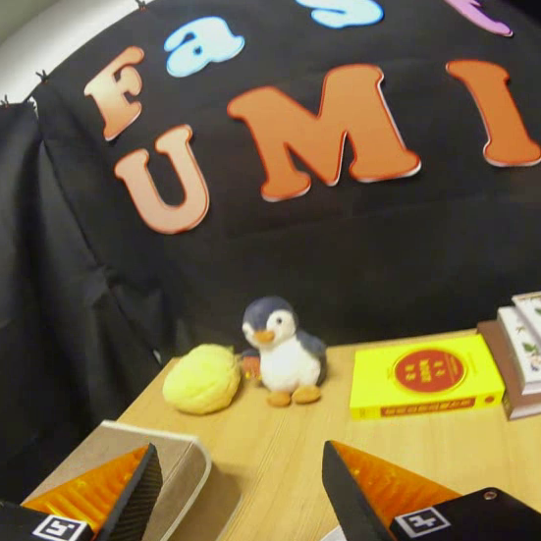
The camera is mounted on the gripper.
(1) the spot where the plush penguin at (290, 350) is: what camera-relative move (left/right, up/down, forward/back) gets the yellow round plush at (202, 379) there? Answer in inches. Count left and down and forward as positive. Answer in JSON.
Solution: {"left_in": -6.6, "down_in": -2.8, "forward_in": -1.3}
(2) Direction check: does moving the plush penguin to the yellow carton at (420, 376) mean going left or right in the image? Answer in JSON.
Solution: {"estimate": "right"}
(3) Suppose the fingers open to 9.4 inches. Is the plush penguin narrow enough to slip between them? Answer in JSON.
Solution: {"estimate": true}
